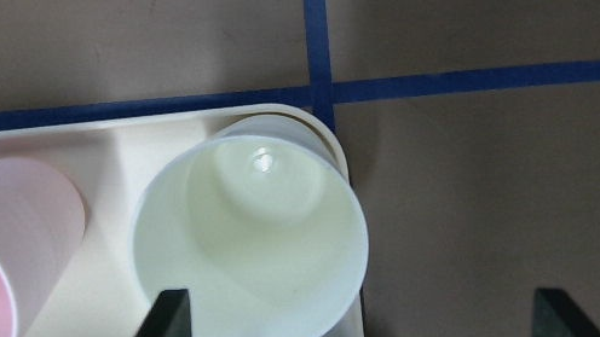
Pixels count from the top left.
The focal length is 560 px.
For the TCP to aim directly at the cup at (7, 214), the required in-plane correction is 0.126 m to the left and 0.011 m up.
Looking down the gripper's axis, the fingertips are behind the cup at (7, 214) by 0.042 m.
